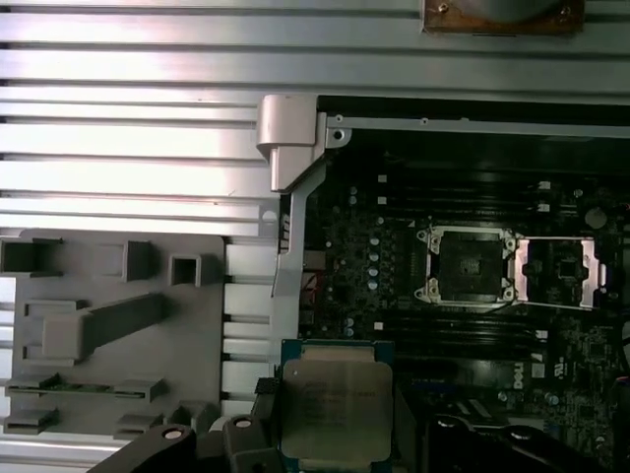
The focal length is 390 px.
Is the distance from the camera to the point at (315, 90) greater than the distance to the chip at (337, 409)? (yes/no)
Yes.
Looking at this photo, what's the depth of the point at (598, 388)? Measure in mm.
363
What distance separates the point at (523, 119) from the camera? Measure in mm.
223
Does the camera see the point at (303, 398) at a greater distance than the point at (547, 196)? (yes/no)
No.
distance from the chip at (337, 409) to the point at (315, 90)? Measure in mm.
334
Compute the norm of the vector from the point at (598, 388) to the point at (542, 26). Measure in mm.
356
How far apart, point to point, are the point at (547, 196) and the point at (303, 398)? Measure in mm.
312
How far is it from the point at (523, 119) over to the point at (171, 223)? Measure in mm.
328
